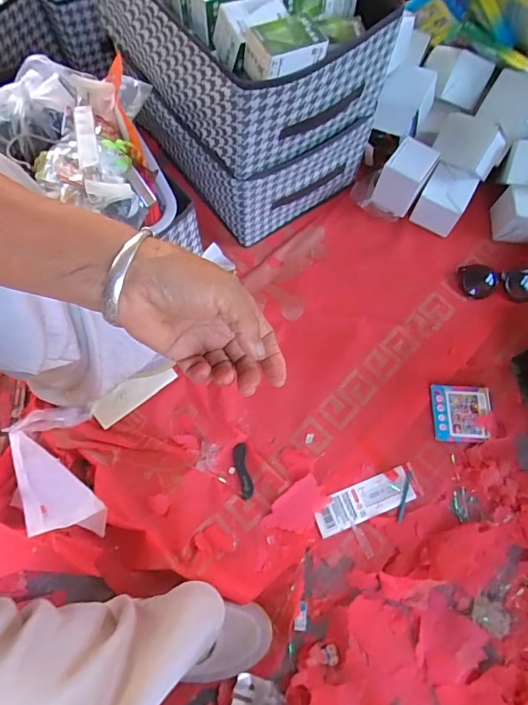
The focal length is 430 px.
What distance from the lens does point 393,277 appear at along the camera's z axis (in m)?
0.777

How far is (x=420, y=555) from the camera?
61.6 cm

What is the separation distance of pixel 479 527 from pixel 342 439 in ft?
0.758

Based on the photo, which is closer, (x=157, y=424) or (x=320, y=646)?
(x=320, y=646)

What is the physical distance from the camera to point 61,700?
225mm

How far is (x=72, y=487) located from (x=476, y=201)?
2.844 feet

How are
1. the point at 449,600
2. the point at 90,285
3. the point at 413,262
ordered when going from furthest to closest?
1. the point at 413,262
2. the point at 449,600
3. the point at 90,285

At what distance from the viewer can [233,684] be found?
1.819 ft

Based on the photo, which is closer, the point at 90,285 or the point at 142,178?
the point at 90,285

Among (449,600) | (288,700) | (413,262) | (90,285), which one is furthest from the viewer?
(413,262)

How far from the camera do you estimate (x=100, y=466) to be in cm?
64.3

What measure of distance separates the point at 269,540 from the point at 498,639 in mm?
336

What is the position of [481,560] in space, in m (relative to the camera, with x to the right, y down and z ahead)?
(0.306, 0.292, 0.599)

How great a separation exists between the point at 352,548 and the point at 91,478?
0.399 m

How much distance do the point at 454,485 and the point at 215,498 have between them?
36.9cm

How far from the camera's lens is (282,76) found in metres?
0.507

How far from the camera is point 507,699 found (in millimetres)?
547

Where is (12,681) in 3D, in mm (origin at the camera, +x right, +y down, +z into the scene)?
(-126, 164, 212)

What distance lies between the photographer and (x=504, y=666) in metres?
0.564

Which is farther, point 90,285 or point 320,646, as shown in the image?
point 320,646

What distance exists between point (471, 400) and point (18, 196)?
689 mm

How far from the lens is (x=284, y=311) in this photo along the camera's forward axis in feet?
2.520

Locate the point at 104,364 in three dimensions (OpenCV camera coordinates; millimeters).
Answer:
(-229, 18, 611)
